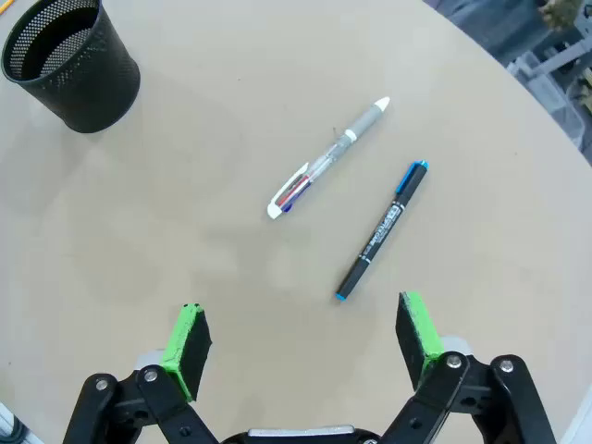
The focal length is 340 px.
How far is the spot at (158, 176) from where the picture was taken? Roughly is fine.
That's 24 cm.
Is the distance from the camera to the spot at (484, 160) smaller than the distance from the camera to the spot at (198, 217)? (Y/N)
N.
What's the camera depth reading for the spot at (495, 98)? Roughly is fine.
I'd say 29 cm.
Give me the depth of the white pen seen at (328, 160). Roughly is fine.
The white pen seen at (328, 160) sits about 26 cm away.
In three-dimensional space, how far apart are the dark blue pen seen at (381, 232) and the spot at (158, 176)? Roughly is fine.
Best guess: 18 cm.
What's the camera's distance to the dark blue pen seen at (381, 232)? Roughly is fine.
It's about 25 cm away.
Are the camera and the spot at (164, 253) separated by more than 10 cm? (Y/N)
Y.
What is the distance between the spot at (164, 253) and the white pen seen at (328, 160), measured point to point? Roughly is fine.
Best guess: 14 cm.
